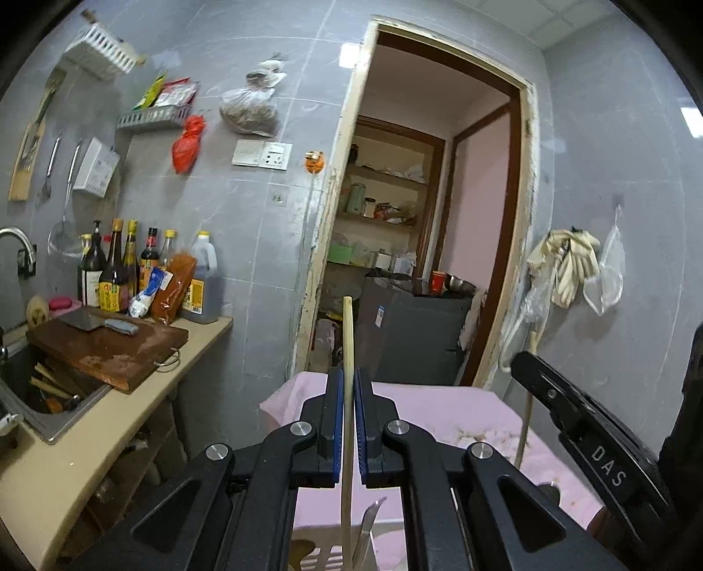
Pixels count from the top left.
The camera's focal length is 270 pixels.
Input: Tell which is farther away: pixel (372,104) or the chopstick seen at (347,343). Tell me briefly.
Output: Pixel (372,104), by depth.
Input: how much further is pixel (193,444) than pixel (219,204) from the cam
Answer in a sentence.
Output: I'd say 16.1 centimeters.
Input: Find the depth of pixel (206,398). Tell me briefly.
Output: Estimated at 82.5 centimeters.
Input: Tell me which of pixel (349,189) and pixel (400,508) is more distant from the lens. Answer in a sentence.
Output: My answer is pixel (349,189).
Input: Tell me the distance from the camera to pixel (282,254). Tell me briefly.
Output: 75.9 centimeters from the camera.
Input: Based on this photo, what's the distance between pixel (193,444) and the chopstick seen at (347,343)? Tell me briefly.
Output: Just about 109.1 centimeters.
